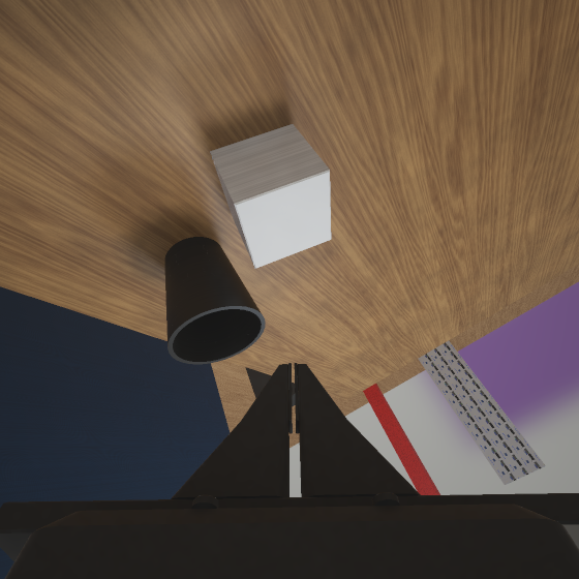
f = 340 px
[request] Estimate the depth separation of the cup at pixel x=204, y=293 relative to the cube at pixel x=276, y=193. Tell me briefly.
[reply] That's about 0.029 m.
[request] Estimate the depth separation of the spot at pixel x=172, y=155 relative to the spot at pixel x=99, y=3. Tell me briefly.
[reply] That's about 0.059 m.
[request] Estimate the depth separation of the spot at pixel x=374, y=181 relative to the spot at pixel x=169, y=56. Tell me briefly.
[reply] That's about 0.116 m.
